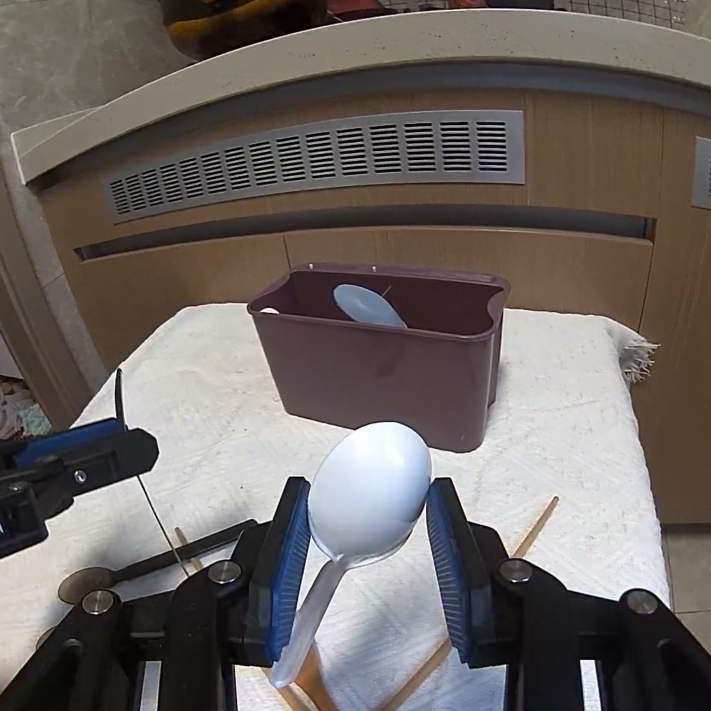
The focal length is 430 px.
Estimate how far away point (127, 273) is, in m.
0.62
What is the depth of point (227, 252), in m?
0.55
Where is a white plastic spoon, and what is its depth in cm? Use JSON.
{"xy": [371, 494], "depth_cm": 11.7}
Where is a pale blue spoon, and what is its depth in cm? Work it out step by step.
Pixel: (368, 308)
Edge pixels: (333, 293), (404, 322)
Size in the image = √((404 − 333)² + (322 − 293)²) = 77 px
True size ≈ 5.4 cm
Distance from the camera = focal length × true size / size in the image = 430 × 5.4 / 77 = 30.2 cm
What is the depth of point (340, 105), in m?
0.39
